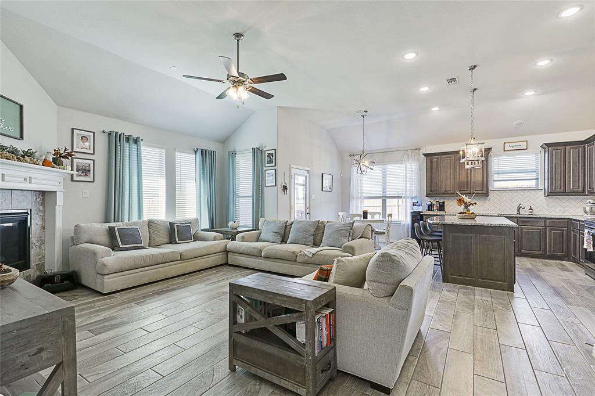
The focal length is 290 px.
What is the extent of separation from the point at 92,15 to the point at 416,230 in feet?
19.6

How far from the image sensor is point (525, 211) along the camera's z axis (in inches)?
267

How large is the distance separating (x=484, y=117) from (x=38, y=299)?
7.95m

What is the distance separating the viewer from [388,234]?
21.0ft

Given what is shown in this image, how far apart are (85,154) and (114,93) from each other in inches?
44.7

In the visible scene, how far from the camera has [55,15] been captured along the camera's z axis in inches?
126

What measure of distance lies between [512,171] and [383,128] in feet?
10.7

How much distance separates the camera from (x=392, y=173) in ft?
28.0

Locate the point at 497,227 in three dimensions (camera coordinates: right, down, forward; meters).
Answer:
(2.82, 0.42, 4.06)

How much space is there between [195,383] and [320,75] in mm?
4324

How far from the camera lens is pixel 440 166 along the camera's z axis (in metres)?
7.53

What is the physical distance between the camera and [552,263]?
5.67 m

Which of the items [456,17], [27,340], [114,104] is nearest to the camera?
[27,340]

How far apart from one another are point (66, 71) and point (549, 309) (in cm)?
699

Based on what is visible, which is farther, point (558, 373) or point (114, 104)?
point (114, 104)

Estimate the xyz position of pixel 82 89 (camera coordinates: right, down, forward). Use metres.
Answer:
(-3.34, -1.69, 4.46)

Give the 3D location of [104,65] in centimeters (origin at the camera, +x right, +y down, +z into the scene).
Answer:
(-287, -197, 429)

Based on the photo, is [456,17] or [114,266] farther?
[114,266]

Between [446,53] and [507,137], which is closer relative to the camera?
[446,53]

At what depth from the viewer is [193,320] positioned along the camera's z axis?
3059 millimetres

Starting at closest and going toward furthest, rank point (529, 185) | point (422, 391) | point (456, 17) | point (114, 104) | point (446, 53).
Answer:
point (422, 391) → point (456, 17) → point (446, 53) → point (114, 104) → point (529, 185)

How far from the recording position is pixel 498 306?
3.44 metres

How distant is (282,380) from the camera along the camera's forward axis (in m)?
1.89
